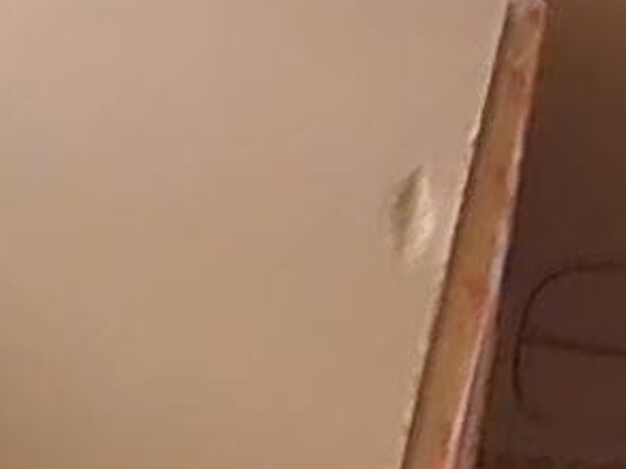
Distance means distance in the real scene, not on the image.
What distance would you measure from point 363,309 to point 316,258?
0.06 metres

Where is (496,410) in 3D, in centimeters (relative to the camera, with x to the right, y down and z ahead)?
(19.7, 18.7, 148.3)

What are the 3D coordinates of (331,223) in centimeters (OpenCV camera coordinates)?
(1.2, -0.7, 85.6)

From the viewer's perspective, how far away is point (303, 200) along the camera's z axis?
0.89 meters

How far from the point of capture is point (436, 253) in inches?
32.41

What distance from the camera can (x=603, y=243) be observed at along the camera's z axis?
136.4 centimetres

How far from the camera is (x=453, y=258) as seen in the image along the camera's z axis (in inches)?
33.04

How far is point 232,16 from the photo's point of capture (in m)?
1.05

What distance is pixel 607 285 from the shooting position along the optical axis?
139.5 cm

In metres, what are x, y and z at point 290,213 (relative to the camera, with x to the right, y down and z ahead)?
(-0.014, -0.014, 0.886)

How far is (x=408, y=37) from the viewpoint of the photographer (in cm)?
105.1

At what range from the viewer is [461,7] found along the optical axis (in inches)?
40.75

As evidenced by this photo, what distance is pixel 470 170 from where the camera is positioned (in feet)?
2.90
